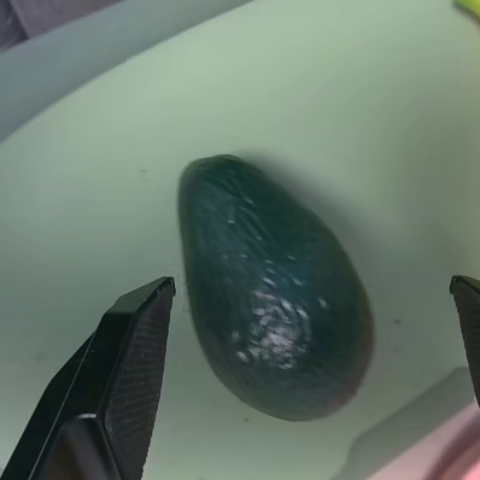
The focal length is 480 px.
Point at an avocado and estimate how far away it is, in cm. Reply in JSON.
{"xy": [274, 296], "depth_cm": 14.1}
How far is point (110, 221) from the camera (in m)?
0.168
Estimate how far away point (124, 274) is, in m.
0.171
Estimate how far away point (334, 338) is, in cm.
14.6
